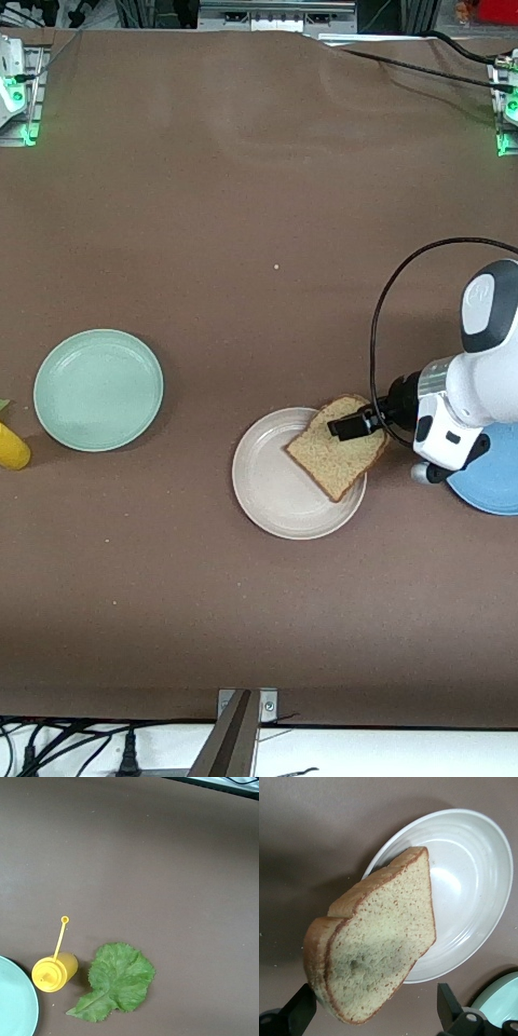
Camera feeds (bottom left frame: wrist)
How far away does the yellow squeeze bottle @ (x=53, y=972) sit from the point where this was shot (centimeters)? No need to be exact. Approximately 41 cm.
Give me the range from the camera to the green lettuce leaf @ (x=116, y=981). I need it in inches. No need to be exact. Approximately 22 in.
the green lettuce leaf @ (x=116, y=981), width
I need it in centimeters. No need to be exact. Approximately 10 cm.
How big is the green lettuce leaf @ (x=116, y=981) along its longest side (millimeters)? Approximately 146 mm.
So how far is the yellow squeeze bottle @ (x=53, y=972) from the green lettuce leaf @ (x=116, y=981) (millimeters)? Approximately 163 mm.
